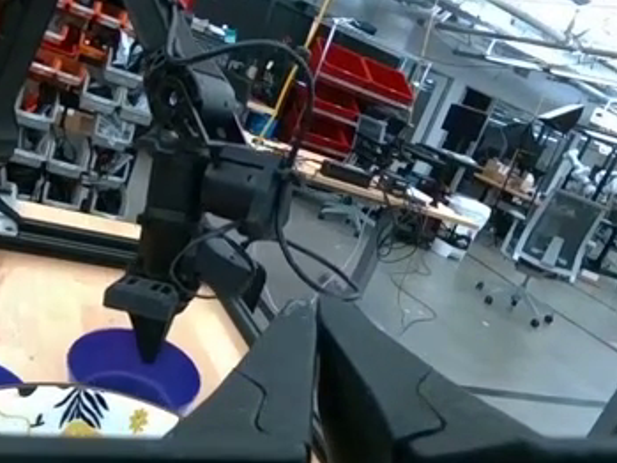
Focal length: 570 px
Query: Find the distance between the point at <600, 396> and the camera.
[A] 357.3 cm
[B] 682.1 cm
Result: A
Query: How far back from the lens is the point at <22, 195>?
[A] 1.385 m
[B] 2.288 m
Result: B
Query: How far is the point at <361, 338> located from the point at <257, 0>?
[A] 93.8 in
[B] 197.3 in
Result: B
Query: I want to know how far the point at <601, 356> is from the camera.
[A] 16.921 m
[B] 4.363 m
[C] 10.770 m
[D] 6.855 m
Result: B
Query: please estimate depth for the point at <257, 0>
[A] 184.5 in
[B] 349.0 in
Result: A
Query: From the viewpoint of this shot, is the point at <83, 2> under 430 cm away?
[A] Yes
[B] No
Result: A
